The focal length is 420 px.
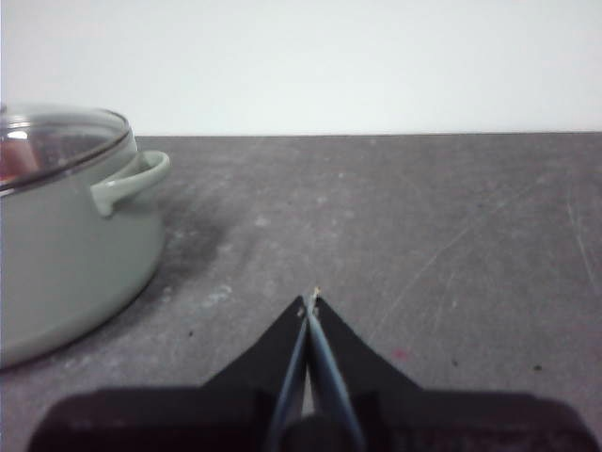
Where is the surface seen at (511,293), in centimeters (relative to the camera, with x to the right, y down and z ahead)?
(16.7, 5.7, 35.1)

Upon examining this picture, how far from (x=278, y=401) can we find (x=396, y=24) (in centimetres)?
71.7

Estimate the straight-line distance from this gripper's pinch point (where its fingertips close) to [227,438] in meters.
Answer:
0.082

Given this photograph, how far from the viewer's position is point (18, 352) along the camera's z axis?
28.3 cm

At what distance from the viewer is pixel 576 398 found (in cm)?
26.1

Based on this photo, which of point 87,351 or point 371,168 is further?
point 371,168

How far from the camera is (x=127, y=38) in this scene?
2.479ft

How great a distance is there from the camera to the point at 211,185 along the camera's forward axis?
595 mm

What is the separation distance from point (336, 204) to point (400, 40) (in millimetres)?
347

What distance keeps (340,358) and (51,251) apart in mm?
256

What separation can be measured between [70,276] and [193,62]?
0.575 meters

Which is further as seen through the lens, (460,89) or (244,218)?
(460,89)

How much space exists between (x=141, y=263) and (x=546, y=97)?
2.201ft

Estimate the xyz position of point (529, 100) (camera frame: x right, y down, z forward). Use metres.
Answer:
(0.362, -0.204, 0.701)

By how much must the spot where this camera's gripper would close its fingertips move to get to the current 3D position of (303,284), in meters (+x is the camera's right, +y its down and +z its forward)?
(-0.004, 0.028, 0.245)

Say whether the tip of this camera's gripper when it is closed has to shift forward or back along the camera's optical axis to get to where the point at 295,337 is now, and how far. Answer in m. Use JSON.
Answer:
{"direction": "back", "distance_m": 0.033}

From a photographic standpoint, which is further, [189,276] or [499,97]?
[499,97]

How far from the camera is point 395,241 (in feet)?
1.424

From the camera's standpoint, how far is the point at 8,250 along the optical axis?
26.0 centimetres

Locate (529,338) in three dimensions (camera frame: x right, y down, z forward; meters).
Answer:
(0.159, 0.082, 0.307)

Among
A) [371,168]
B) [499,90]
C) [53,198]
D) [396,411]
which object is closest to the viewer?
[396,411]

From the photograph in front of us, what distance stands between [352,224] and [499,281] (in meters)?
0.165

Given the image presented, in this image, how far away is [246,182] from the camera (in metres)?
0.598

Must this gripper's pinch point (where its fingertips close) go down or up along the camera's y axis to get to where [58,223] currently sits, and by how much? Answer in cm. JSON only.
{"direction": "up", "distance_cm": 2.7}

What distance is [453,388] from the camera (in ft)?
0.897

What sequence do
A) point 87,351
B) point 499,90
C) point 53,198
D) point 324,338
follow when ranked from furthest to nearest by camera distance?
point 499,90 > point 87,351 > point 53,198 > point 324,338

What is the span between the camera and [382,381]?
0.082m
